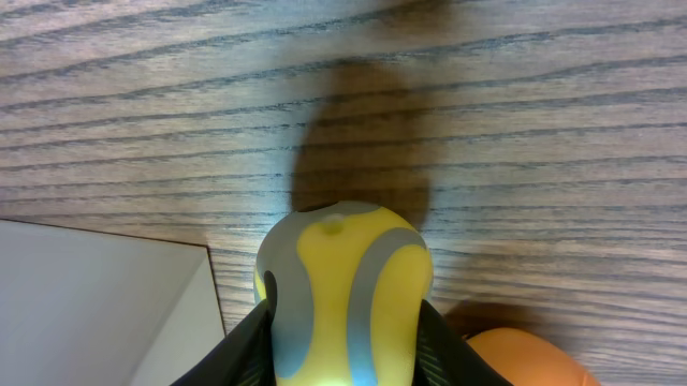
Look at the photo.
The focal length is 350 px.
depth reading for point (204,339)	0.146m
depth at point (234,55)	0.094m
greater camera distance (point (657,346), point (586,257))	Point (657,346)
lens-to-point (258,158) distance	0.112m
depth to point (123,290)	0.121m
